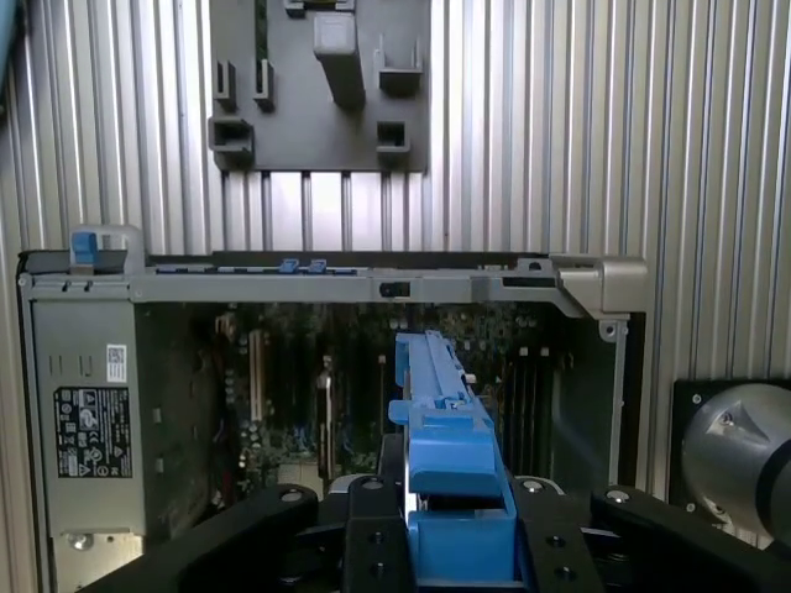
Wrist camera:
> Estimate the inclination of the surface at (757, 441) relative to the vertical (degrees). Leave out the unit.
7
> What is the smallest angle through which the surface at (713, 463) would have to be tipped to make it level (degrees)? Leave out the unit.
80
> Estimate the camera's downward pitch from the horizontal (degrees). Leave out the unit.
87
